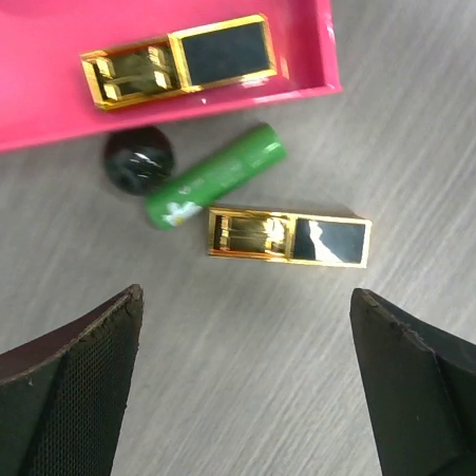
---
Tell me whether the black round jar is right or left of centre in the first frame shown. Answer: left
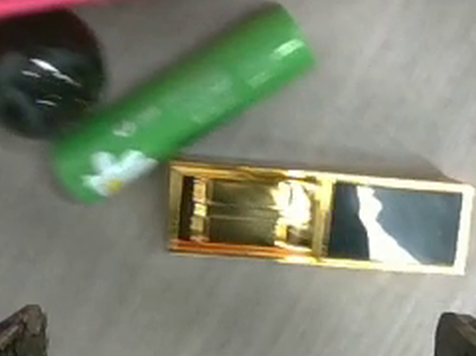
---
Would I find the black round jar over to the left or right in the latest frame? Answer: left
